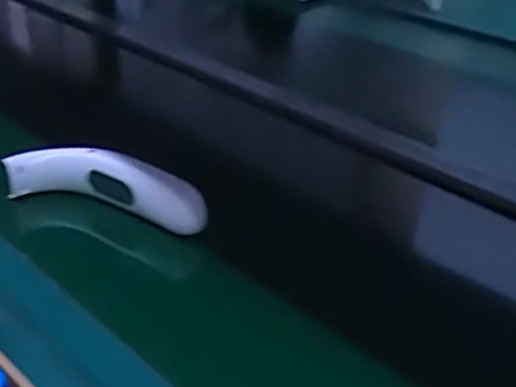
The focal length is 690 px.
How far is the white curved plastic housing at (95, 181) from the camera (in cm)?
63.9
